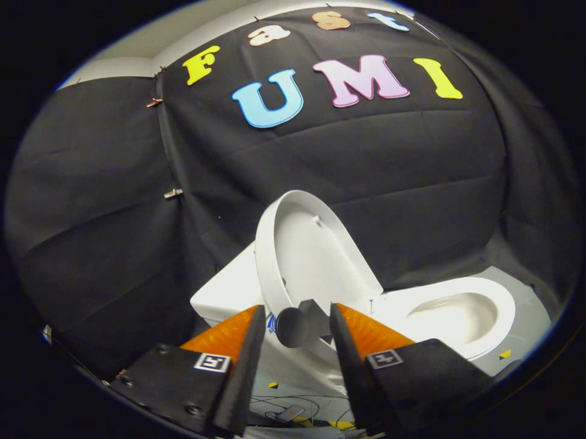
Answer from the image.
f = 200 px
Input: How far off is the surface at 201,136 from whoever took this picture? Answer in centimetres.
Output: about 92.7 cm
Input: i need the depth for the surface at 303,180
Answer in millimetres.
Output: about 868 mm
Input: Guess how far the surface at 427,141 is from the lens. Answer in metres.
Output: about 0.644 m
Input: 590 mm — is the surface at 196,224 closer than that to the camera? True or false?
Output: false
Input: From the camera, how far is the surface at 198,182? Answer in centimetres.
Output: about 102.7 cm
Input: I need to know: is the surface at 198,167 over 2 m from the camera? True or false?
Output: false
